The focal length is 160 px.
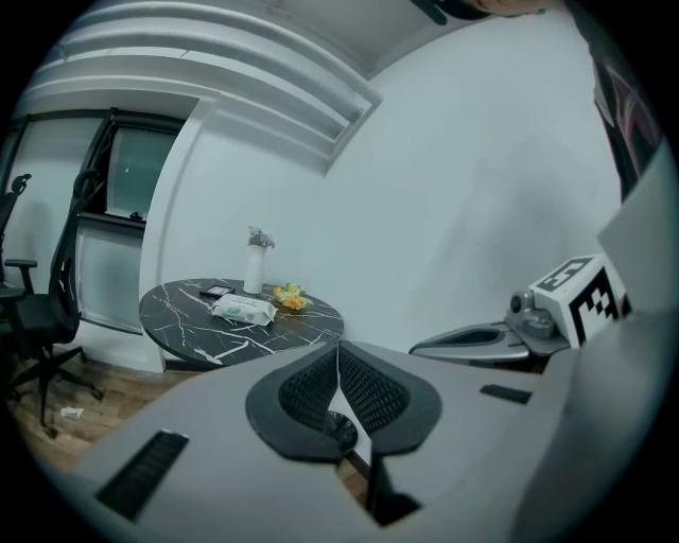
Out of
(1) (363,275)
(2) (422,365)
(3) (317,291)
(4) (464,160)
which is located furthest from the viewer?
(3) (317,291)

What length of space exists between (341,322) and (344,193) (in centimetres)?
74.2

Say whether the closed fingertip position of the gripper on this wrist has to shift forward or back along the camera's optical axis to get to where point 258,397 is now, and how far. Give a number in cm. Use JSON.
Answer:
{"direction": "back", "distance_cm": 6.4}

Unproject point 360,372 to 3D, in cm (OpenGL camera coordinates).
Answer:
(1.2, -5.7, -7.8)

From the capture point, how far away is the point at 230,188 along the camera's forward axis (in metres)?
0.820

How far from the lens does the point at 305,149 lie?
41.14 inches

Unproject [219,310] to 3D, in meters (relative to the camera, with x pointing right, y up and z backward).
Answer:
(-0.356, -0.126, -0.408)

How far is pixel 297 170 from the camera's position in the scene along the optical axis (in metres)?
1.047

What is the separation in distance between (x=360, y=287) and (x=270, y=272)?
66.5 centimetres

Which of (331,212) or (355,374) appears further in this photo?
(331,212)

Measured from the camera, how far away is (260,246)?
738 mm

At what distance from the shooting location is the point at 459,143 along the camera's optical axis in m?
0.395

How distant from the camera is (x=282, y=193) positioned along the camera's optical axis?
40.11 inches

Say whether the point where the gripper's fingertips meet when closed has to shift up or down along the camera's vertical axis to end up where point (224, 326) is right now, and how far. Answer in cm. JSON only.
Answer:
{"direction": "down", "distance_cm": 10.9}

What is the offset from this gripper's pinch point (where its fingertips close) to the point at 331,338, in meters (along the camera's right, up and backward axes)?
(-0.028, -0.168, -0.366)

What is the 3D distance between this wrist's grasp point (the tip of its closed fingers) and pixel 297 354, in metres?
0.040

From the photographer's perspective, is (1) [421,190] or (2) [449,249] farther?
(1) [421,190]

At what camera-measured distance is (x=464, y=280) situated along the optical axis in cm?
38.1

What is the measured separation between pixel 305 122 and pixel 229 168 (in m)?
0.694

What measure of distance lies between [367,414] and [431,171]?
2.280ft

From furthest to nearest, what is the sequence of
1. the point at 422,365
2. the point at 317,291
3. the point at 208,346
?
the point at 317,291
the point at 208,346
the point at 422,365

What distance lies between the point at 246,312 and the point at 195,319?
0.497 feet

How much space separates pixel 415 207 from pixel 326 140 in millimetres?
1096

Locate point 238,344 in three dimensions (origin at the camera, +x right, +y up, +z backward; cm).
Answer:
(-23.6, -18.1, -32.3)

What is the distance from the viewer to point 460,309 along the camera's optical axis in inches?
14.77

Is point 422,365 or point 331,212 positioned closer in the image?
point 422,365

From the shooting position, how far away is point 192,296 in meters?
0.486
